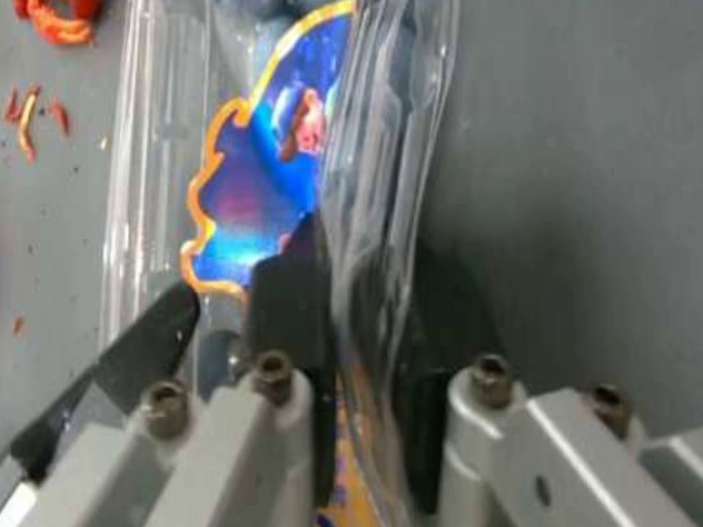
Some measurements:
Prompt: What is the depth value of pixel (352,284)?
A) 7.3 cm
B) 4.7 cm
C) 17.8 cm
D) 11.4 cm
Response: D) 11.4 cm

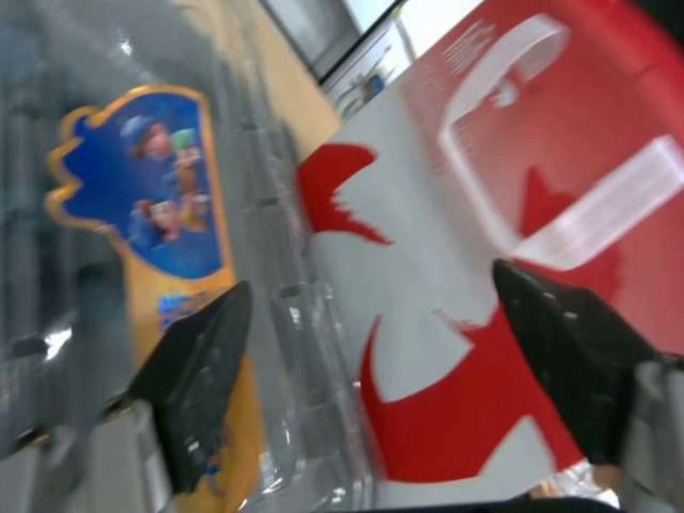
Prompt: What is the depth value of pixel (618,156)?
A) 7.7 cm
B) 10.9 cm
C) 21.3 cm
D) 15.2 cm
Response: C) 21.3 cm

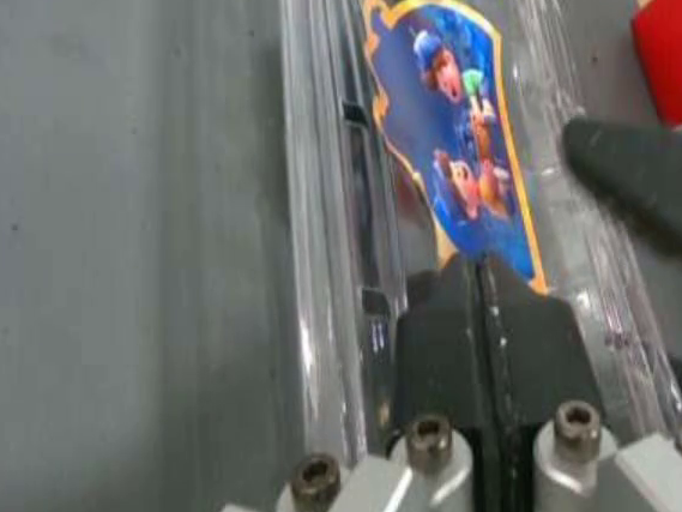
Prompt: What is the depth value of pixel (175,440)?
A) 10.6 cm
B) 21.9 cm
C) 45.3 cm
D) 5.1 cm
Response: A) 10.6 cm

